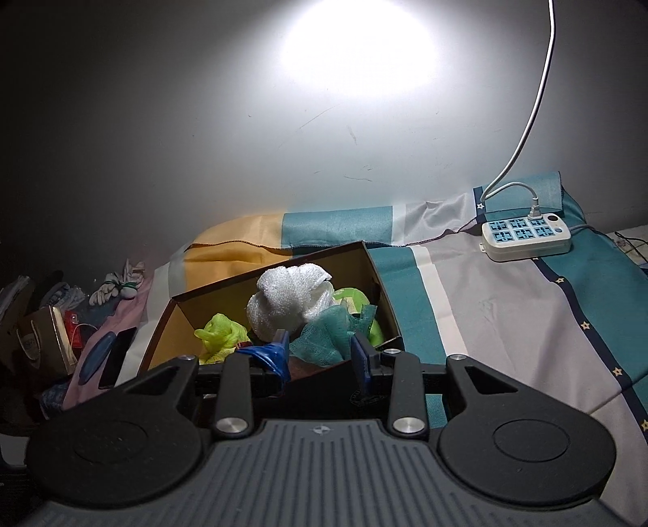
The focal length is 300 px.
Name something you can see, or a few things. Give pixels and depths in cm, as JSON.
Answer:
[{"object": "power strip", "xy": [526, 238], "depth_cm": 43.5}, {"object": "striped sheet", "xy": [506, 308], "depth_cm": 37.3}]

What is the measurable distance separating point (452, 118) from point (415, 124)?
0.08 metres

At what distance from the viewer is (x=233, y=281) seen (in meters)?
0.46

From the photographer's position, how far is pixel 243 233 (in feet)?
2.15

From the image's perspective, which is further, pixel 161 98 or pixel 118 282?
pixel 118 282

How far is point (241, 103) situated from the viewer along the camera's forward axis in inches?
21.88

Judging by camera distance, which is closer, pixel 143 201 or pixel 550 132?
pixel 550 132

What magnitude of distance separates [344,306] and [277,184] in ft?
1.29

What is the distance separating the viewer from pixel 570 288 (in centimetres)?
33.7

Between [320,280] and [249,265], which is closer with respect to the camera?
[320,280]

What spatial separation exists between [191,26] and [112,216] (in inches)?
22.23

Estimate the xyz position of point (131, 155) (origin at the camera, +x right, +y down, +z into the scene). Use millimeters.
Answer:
(-488, -278, 625)

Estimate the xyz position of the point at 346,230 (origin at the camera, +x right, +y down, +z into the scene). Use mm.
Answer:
(48, -67, 612)

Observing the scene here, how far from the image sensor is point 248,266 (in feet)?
2.06

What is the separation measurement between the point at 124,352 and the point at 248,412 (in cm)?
67.2

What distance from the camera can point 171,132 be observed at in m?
0.59

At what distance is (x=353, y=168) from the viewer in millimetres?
613

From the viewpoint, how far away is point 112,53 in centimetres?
47.6
